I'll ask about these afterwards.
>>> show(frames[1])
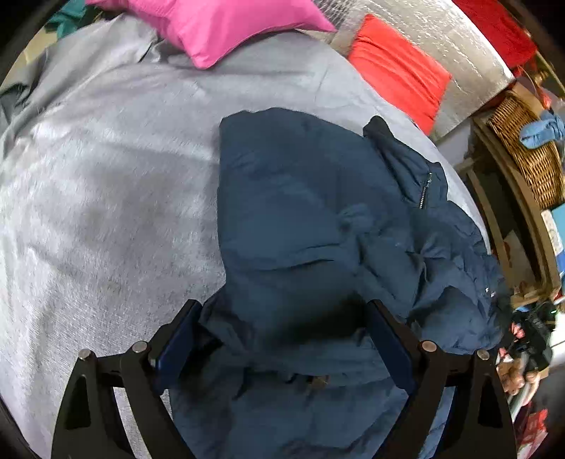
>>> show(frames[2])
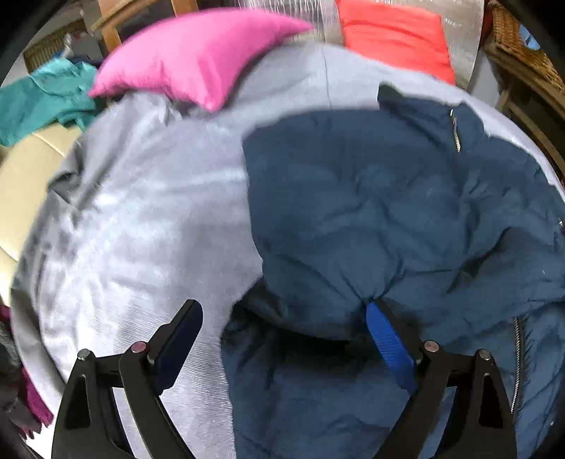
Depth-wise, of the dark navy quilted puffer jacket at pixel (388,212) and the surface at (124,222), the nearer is the dark navy quilted puffer jacket at pixel (388,212).
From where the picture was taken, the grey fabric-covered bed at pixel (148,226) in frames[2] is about 7.6 in away.
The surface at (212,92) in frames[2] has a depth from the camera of 9.6 in.
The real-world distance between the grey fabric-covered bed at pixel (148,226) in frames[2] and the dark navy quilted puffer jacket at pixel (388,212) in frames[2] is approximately 8.5 in.
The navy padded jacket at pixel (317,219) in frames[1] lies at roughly 4.9 in from the camera.
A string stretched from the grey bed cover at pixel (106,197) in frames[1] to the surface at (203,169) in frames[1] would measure 3.2 in.
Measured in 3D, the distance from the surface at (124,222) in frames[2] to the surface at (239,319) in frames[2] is 7.4 in.
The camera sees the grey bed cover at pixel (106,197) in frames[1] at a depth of 4.6 in.
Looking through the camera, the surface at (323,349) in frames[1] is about 4.0 in away.
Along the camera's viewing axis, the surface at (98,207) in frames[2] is 9.6 in out.
